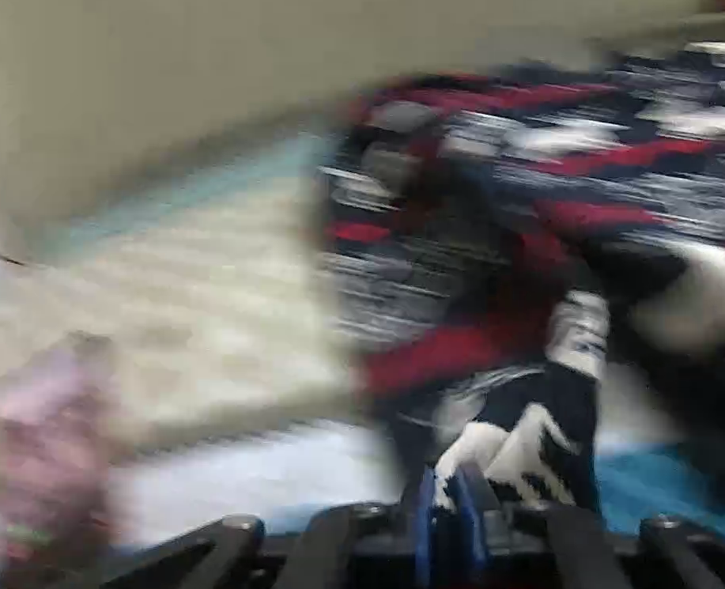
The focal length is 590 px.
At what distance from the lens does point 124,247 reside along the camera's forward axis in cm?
42.0

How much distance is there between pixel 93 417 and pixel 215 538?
0.628 ft

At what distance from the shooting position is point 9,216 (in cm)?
64.4

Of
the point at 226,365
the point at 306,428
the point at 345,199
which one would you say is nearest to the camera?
the point at 306,428

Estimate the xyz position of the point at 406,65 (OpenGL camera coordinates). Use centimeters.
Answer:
(3.9, 23.1, -56.7)

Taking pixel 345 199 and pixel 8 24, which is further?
pixel 8 24

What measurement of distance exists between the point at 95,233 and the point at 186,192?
91 millimetres

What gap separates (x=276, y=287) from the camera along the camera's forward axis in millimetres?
292

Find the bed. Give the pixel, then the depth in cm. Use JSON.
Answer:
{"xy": [217, 304], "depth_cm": 30.0}

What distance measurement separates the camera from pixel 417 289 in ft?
0.803

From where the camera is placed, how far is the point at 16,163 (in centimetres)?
61.0

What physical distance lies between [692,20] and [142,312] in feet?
1.896

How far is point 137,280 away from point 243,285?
10.0 cm

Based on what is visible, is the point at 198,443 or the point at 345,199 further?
the point at 345,199

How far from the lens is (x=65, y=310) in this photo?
368 mm

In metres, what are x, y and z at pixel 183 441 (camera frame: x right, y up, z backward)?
(-0.071, -0.055, -0.219)

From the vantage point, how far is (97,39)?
544 mm

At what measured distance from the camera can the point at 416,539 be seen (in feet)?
0.308
